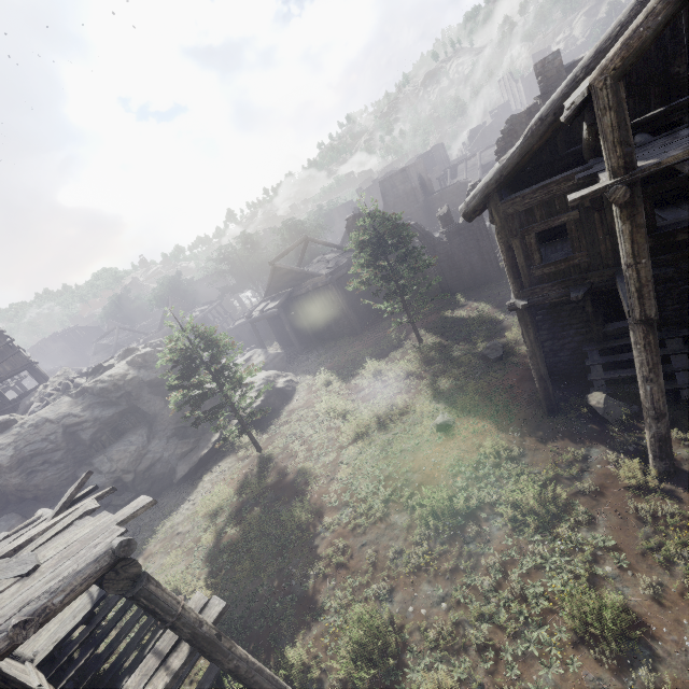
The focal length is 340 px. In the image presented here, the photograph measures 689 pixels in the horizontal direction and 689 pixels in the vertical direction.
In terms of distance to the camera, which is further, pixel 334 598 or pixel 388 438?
pixel 388 438

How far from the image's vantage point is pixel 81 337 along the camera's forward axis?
257ft

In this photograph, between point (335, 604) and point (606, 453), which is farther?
point (606, 453)

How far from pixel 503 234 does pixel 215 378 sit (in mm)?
12394

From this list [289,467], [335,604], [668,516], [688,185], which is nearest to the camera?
[668,516]

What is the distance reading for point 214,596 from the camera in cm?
724

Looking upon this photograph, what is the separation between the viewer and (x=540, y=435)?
11234 mm

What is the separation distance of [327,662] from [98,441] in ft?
58.3

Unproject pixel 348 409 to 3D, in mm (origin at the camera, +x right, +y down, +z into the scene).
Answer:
(195, 3377, 17859)

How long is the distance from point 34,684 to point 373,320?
25.7 m

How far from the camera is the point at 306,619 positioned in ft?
29.7

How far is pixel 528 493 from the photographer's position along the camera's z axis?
31.5ft

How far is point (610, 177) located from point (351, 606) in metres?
11.1

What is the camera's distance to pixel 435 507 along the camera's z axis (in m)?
10.1

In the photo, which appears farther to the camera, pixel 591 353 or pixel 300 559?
pixel 591 353

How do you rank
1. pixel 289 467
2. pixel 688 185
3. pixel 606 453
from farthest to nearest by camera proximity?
pixel 289 467 > pixel 688 185 > pixel 606 453

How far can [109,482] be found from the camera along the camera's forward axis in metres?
17.6

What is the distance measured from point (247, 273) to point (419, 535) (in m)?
47.4

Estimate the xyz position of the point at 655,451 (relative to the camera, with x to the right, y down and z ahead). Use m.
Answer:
(7.45, 2.57, 8.27)

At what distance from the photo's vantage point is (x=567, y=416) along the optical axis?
36.6 feet

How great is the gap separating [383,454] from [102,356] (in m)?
47.4

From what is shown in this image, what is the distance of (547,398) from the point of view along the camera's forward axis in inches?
451

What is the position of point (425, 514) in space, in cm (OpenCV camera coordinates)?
(246, 513, 1042)
